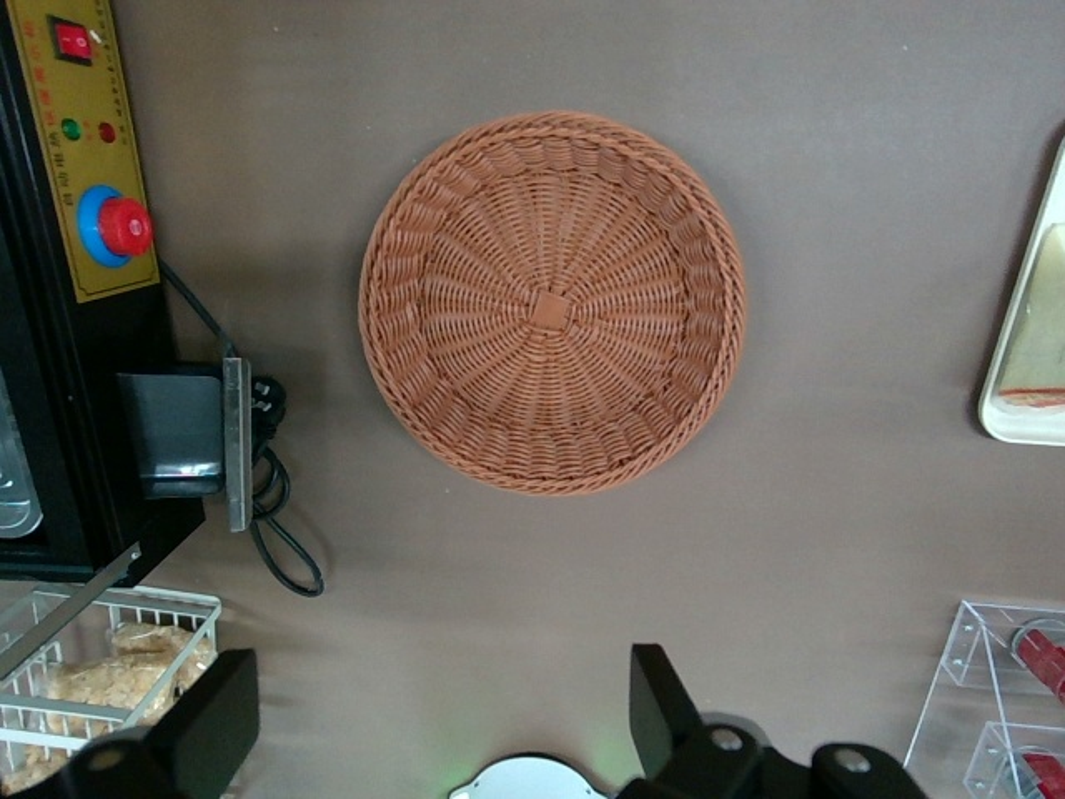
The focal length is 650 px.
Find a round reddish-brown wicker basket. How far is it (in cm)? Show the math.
Location: (553, 312)
Endpoints: (360, 302), (744, 302)
Size in the image = 744 - 360 = 384 px
Real size ≈ 29.0 cm
Distance from the camera = focal length * real size / size in the image = 650 * 29.0 / 384 = 49.1 cm
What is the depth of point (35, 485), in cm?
47.7
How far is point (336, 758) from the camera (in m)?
0.736
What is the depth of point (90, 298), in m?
0.461
